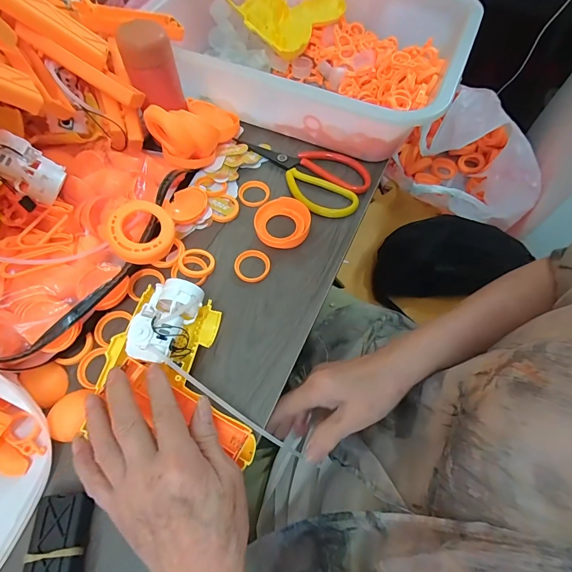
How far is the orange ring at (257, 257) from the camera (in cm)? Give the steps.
Edge pixels: (233, 266), (270, 266)
Physical size ~ 3.8 cm
Size in the image = 270 - 233 = 37 px
Focal length ~ 340 px
Depth = focal length * physical size / size in the image = 340 * 3.8 / 37 = 34.9 cm
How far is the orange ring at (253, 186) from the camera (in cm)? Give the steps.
Edge pixels: (238, 194), (270, 194)
Physical size ~ 3.7 cm
Size in the image = 270 - 238 = 32 px
Depth = focal length * physical size / size in the image = 340 * 3.7 / 32 = 39.3 cm
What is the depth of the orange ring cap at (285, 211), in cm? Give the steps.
Edge pixels: (253, 222), (311, 222)
Physical size ~ 6.1 cm
Size in the image = 311 - 253 = 58 px
Depth = focal length * physical size / size in the image = 340 * 6.1 / 58 = 35.8 cm
